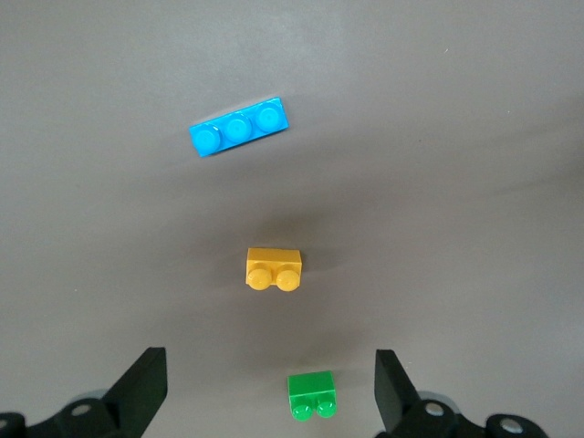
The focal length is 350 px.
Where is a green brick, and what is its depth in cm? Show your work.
Pixel: (311, 395)
Endpoints: (288, 399), (334, 393)
Size in pixels = sqrt((334 - 288)^2 + (399 - 393)^2) = 46 px
True size ≈ 6.2 cm
Depth = focal length * true size / size in pixels = 350 * 6.2 / 46 = 47.2 cm
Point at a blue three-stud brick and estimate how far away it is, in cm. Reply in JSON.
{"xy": [239, 130], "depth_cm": 33.4}
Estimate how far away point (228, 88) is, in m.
0.370
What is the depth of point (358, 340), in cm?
49.1
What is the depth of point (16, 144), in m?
0.370
